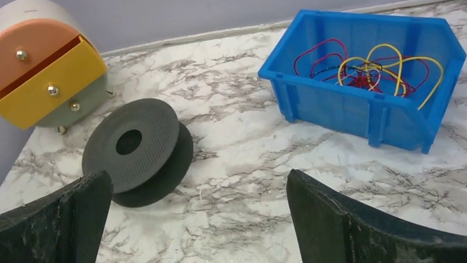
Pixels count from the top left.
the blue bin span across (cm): 17.6
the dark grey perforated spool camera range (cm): 57.6
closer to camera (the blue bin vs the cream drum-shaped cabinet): blue bin
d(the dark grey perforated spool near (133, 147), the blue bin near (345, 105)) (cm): 37.1
